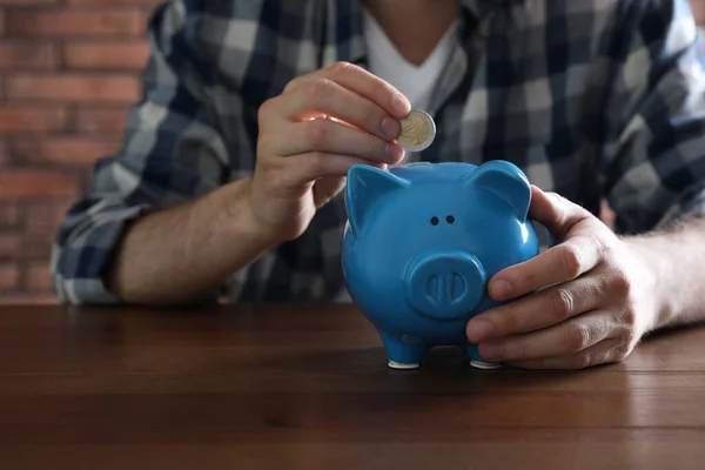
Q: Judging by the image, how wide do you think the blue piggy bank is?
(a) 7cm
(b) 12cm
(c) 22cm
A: (b)
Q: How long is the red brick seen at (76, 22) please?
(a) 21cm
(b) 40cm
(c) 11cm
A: (a)
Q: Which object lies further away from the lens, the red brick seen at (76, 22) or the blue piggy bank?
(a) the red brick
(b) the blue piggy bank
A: (a)
